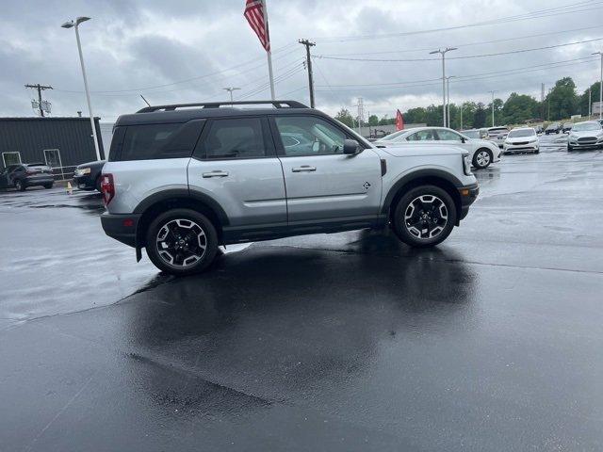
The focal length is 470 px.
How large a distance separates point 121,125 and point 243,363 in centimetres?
350

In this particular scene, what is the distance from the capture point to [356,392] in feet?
10.2

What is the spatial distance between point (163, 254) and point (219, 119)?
183 cm

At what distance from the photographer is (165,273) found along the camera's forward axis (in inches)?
242

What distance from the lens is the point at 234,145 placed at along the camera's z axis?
586cm

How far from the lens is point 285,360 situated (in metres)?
3.60

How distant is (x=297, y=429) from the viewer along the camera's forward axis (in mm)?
2736

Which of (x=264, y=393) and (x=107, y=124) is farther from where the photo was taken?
(x=107, y=124)

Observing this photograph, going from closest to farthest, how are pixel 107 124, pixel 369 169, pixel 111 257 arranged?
1. pixel 369 169
2. pixel 111 257
3. pixel 107 124

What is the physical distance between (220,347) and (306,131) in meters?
3.20

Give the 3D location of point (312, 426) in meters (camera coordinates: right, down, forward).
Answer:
(0.06, 1.18, 2.77)

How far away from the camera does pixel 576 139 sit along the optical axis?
2392 centimetres

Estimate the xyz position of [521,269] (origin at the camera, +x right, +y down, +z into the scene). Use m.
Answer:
(2.51, 0.50, 5.33)

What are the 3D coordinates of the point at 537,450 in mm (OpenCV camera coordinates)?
(1231, 1172, 2441)

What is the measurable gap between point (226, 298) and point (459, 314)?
239cm

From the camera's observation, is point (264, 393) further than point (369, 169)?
No

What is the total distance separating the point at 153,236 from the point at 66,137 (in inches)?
1352

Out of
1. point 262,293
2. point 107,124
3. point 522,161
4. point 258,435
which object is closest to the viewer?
point 258,435

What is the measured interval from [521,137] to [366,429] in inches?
1015

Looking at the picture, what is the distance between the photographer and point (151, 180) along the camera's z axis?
5.59 meters

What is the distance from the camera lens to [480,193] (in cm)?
1159

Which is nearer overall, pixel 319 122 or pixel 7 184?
pixel 319 122

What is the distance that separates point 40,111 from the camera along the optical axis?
170 feet
